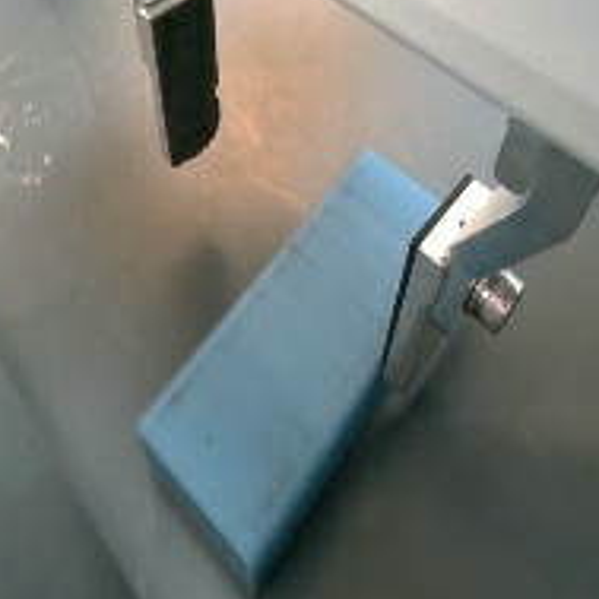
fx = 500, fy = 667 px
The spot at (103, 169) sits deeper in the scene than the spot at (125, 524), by 5.9 cm.
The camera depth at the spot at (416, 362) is 13.1 cm.
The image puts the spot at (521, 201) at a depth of 9.5 cm.
